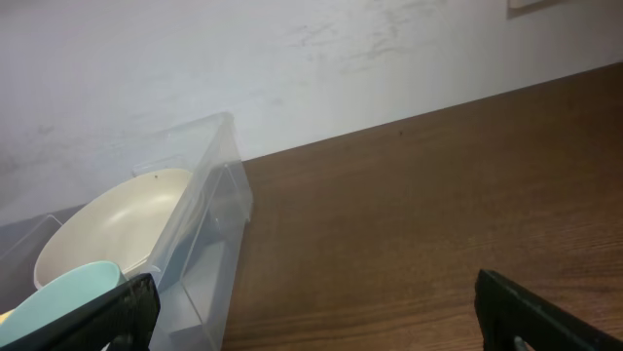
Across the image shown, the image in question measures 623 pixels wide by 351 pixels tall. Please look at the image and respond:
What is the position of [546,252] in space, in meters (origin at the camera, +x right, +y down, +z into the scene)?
(0.210, 0.069, 0.276)

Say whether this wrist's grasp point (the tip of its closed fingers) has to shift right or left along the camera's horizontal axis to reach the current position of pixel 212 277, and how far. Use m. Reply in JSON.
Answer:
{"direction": "left", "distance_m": 0.091}

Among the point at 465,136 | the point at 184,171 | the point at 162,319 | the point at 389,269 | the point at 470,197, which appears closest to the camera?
the point at 162,319

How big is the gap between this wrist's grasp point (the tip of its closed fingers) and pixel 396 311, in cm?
20.6

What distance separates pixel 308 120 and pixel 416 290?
39.8cm

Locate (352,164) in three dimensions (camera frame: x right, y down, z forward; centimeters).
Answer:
(7.1, -1.6, 51.0)

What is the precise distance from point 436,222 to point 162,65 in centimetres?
51.3

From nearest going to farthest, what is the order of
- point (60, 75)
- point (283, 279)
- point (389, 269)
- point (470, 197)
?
point (389, 269) → point (283, 279) → point (470, 197) → point (60, 75)

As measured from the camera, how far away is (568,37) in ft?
1.76

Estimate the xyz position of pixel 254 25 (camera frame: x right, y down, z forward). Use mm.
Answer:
(-90, -248, 526)

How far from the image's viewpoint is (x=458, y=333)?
238 mm

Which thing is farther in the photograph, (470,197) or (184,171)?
(184,171)

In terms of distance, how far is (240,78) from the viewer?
22.34 inches

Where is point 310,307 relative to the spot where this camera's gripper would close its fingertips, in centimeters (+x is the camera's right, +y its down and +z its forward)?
(0.1, 9.0, 20.1)

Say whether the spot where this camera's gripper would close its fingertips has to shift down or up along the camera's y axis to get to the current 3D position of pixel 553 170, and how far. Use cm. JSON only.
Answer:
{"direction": "up", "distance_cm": 4.0}

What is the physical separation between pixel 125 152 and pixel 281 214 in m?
0.40

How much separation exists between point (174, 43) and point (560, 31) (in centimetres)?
65.8

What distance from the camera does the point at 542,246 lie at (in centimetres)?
28.2

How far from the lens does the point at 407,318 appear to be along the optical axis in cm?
26.0

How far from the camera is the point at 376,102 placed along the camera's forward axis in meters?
0.59

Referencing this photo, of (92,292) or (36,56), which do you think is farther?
(36,56)

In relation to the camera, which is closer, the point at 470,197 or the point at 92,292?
the point at 92,292

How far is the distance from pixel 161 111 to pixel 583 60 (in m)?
0.77

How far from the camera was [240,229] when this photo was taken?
42.3cm

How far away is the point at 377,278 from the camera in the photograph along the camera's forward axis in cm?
30.4

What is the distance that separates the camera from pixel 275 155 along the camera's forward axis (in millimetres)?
628

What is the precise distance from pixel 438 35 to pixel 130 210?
0.57 metres
